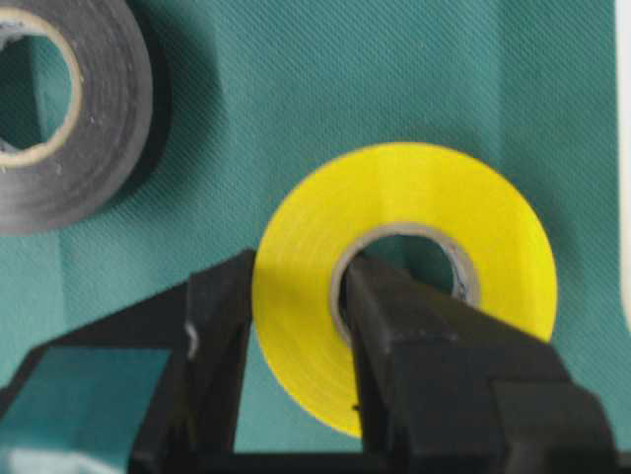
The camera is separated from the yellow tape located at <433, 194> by 0.143 metres.
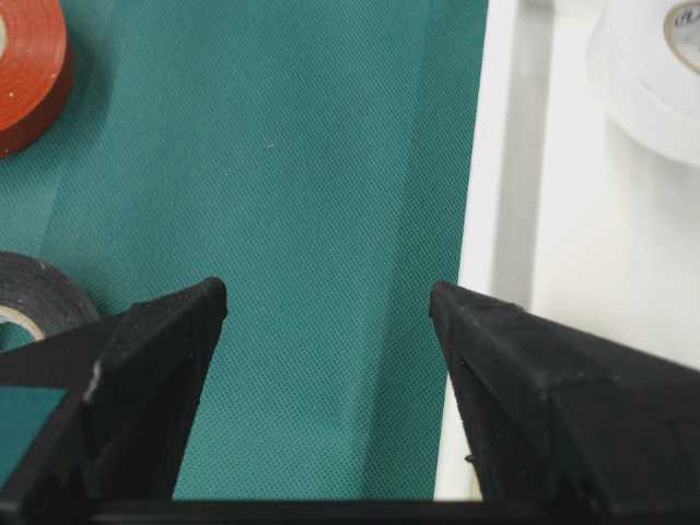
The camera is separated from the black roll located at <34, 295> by 0.215 metres.
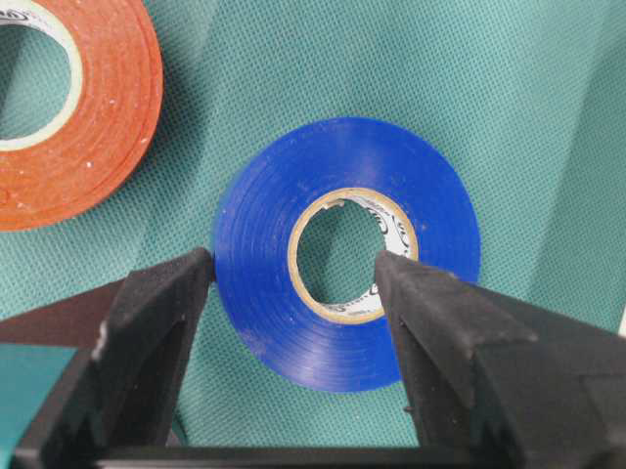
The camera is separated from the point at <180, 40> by 0.174 metres.
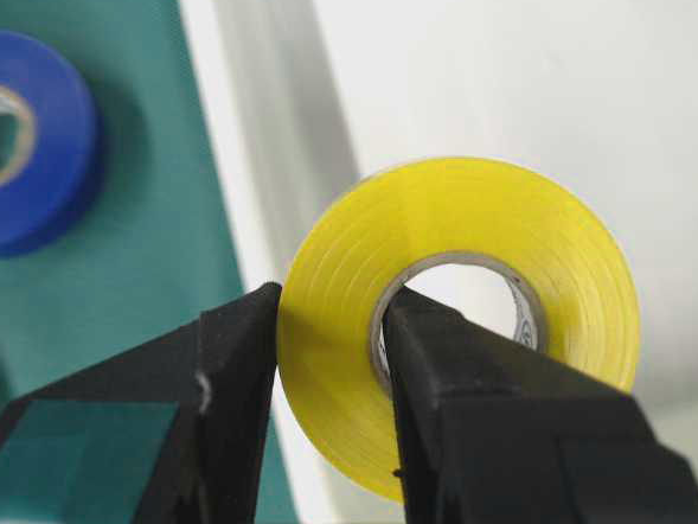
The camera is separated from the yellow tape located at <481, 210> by 0.134 metres.
